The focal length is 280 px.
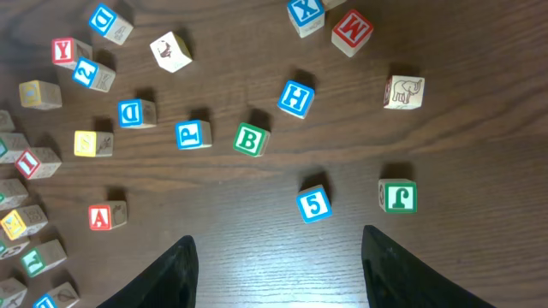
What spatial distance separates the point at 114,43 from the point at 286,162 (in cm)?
27.1

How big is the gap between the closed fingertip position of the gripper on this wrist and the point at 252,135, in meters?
0.211

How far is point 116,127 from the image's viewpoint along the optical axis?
359 mm

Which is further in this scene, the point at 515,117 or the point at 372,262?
the point at 515,117

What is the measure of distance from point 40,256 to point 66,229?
0.129 feet

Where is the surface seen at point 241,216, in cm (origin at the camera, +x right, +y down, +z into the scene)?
(-3.6, 7.7, 33.3)

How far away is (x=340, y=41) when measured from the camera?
0.291 m

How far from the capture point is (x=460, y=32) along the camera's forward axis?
292 millimetres

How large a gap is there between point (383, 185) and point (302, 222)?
9.9 cm

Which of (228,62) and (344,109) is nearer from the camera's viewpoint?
(344,109)

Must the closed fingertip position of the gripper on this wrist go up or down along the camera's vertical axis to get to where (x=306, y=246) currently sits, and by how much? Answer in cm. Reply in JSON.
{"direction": "down", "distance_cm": 7.4}

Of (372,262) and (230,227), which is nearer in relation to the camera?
(372,262)

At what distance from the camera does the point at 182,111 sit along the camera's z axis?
1.127ft

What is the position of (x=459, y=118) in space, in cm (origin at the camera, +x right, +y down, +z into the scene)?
(20.0, -3.6, 29.3)

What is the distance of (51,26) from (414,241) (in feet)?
1.745

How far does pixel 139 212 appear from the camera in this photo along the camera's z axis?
1.167 ft

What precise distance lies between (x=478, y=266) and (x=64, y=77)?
21.66 inches

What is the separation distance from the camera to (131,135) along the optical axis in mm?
356

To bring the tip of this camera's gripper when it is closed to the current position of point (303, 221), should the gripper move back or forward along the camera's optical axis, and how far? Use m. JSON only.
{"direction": "forward", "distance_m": 0.226}

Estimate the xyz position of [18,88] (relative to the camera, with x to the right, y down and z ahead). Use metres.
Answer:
(-0.352, -0.089, 0.383)

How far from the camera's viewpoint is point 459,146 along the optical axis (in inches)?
11.53

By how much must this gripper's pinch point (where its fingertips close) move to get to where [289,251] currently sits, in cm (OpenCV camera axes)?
(2.2, 8.1, 22.9)

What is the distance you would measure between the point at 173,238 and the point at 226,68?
8.66 inches

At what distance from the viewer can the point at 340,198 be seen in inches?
12.35

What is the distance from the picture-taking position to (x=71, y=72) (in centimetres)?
36.9
